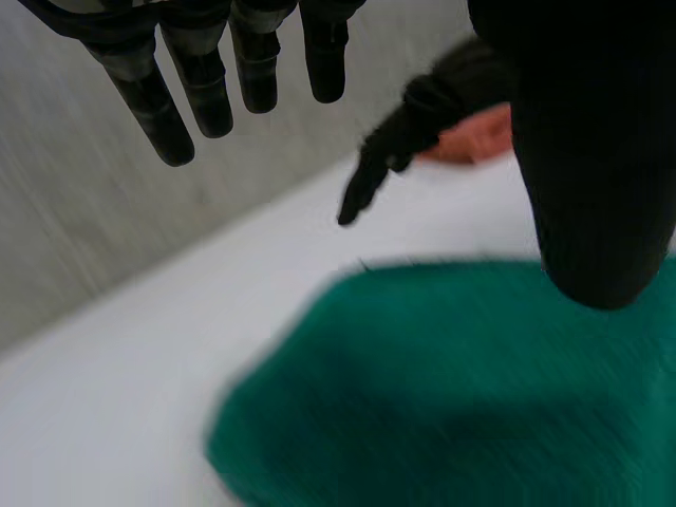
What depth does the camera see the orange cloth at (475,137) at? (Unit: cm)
Estimated at 52.8 centimeters.
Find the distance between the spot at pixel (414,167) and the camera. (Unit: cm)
Depth: 65.3 centimeters.
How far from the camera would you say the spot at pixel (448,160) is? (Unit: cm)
The spot at pixel (448,160) sits about 60.1 centimeters away.
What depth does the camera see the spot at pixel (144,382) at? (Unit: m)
Maybe 0.369 meters.
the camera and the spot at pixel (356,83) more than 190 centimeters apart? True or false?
False.
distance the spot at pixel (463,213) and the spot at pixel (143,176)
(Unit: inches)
Somewhere around 19.4 inches.
